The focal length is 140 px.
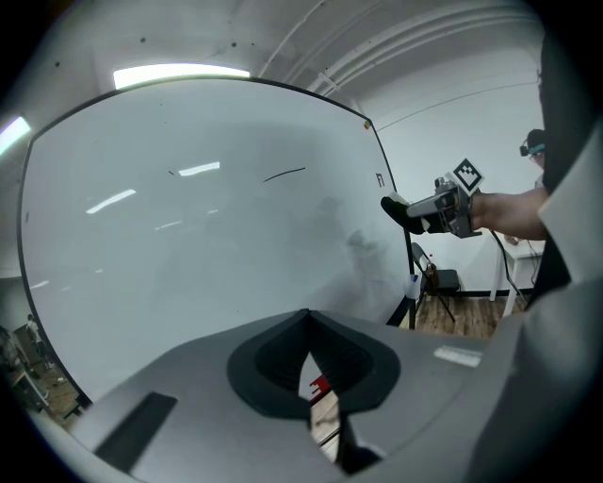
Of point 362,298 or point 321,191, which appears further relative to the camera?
point 362,298

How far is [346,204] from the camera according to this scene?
38.1 cm

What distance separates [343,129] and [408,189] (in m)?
1.49

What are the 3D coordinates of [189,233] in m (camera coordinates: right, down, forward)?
(-0.175, -0.010, 0.185)

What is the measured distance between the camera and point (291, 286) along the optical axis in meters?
0.27

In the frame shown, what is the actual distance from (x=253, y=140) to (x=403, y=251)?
0.73 m

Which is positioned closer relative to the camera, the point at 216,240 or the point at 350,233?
the point at 216,240

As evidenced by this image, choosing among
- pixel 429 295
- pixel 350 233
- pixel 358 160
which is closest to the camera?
pixel 350 233

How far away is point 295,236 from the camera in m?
0.29

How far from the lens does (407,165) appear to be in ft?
4.39

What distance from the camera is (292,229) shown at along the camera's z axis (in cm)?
28.4

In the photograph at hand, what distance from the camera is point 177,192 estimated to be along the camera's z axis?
0.17 m

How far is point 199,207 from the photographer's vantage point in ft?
0.64

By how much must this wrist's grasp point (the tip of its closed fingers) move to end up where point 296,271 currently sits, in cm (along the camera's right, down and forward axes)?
(-2.3, 0.9, 17.2)

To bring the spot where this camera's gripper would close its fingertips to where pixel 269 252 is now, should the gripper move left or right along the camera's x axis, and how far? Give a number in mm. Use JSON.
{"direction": "left", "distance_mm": 70}

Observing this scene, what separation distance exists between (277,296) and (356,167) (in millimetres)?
452

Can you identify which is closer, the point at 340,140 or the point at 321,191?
the point at 321,191

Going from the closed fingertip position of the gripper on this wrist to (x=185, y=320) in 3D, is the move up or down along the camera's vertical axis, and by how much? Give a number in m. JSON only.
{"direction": "down", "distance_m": 0.072}

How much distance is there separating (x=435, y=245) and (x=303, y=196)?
1773 mm

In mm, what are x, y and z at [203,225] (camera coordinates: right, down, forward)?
(-157, -22, 197)

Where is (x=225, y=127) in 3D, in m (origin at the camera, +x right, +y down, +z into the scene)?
(-0.153, -0.220, 0.215)

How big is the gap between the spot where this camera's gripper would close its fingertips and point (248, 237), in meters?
0.17

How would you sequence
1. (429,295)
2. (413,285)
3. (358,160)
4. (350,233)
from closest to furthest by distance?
(350,233) < (358,160) < (413,285) < (429,295)

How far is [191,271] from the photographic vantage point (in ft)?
0.60

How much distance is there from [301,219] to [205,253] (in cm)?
18.9

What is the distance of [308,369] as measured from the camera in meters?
0.28

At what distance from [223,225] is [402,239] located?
718 millimetres
